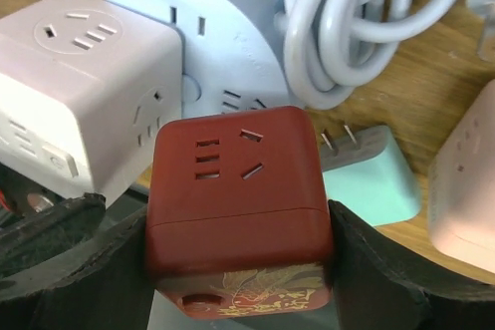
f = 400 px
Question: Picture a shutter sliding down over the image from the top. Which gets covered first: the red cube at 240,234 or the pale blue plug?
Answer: The pale blue plug

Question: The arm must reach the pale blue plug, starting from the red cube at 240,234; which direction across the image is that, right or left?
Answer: Right

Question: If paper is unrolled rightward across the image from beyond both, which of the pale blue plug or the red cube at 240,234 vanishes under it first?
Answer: The red cube

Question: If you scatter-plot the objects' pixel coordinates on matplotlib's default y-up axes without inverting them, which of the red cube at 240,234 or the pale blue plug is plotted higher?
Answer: The red cube

